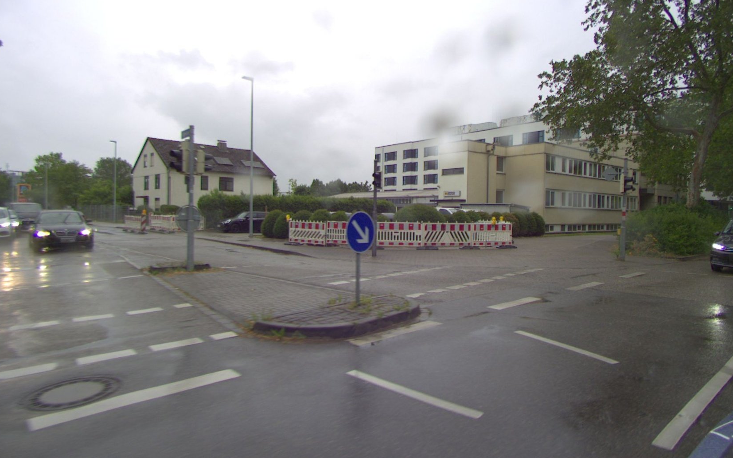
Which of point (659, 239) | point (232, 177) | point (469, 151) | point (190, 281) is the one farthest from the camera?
point (232, 177)

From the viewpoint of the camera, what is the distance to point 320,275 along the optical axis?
10.6 metres

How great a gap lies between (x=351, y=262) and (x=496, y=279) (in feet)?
15.6

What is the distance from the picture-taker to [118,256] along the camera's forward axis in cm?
1337

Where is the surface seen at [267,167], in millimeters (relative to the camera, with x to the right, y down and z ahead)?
(-13820, -8280, 61129)

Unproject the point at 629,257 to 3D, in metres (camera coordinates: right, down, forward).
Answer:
(9.47, 0.98, 15.76)

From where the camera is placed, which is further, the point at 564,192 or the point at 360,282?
the point at 564,192

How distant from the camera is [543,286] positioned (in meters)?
9.23

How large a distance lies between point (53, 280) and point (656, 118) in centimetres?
2938

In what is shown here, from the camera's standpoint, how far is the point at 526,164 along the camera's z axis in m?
36.5

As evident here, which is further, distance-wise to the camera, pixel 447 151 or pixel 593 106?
pixel 447 151

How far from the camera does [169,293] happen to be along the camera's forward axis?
26.4 feet

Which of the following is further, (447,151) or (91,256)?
(447,151)

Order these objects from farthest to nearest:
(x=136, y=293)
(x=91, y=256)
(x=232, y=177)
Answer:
(x=232, y=177) → (x=91, y=256) → (x=136, y=293)

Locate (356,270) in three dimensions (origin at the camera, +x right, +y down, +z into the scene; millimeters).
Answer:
(-272, 1059, 11665)

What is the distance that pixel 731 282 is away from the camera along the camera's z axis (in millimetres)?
10048

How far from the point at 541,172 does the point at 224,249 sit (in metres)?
27.1

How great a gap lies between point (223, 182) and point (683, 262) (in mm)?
54899

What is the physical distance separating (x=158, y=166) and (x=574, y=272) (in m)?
51.3

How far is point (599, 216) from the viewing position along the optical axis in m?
40.9

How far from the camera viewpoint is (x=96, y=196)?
190 feet

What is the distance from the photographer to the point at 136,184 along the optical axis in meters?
58.3

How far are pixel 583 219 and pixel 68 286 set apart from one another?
39505 millimetres
